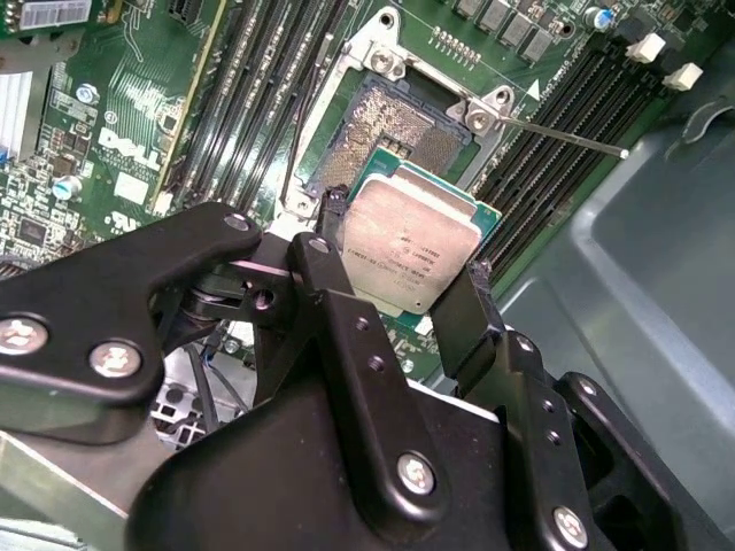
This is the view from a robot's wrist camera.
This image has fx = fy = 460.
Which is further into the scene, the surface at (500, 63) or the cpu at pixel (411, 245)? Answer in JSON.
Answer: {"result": "surface at (500, 63)"}
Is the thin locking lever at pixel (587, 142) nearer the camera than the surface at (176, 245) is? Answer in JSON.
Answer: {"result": false}
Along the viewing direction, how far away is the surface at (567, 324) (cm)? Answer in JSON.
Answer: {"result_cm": 19.2}
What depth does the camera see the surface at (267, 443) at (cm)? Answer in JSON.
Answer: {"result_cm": 6.3}
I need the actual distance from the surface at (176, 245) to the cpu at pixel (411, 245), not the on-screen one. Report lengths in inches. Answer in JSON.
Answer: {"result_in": 3.1}
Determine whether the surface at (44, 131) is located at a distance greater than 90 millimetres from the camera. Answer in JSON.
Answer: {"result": true}
